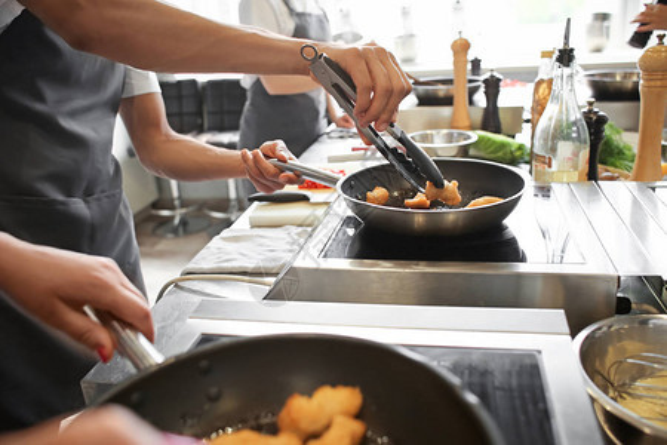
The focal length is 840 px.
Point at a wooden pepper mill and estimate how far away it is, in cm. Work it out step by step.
Position in the image: (460, 85)
Edge pixels: (460, 33), (461, 128)
Span in the image = sqrt((461 - 460)**2 + (128 - 33)**2) = 95 px
True span ~ 23.3 cm
Distance = focal length * true span / span in the image = 840 * 23.3 / 95 = 206.0 cm
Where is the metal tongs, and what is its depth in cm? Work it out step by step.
Position in the image: (347, 98)
Edge pixels: (301, 46), (437, 187)
Span in the image = sqrt((437 - 301)**2 + (187 - 46)**2) = 196 px
True span ~ 29.3 cm
Distance = focal length * true span / span in the image = 840 * 29.3 / 196 = 125.6 cm
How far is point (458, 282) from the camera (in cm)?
111.7
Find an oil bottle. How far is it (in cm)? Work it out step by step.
Position in the image: (562, 126)
Edge pixels: (559, 181), (568, 18)
Span in the image = sqrt((568 - 559)**2 + (181 - 18)**2) = 163 px
True span ~ 28.9 cm
Distance = focal length * true span / span in the image = 840 * 28.9 / 163 = 148.9 cm
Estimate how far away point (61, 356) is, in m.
1.395
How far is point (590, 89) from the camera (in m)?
2.041
